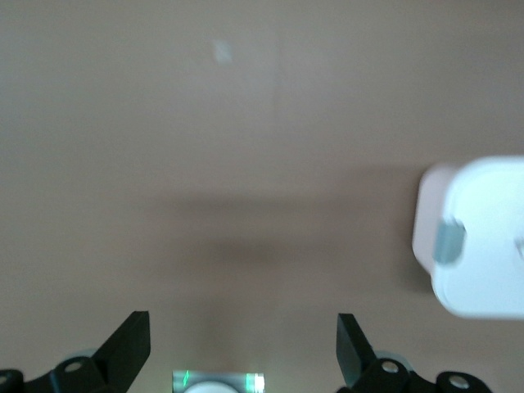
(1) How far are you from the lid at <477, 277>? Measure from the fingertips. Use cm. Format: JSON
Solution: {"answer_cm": 43.0}
